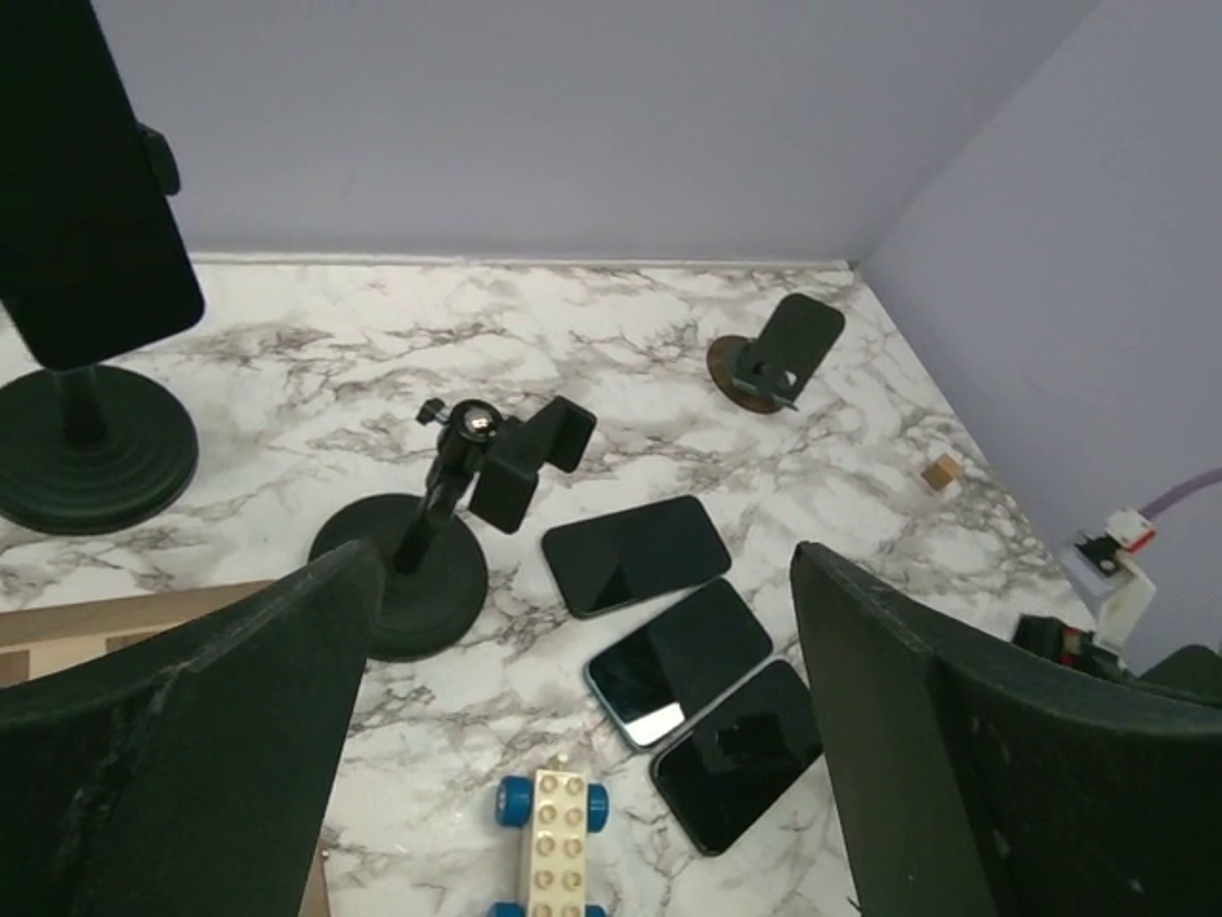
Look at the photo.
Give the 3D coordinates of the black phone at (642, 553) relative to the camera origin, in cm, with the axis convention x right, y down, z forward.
(2.0, 6.4, 56.4)
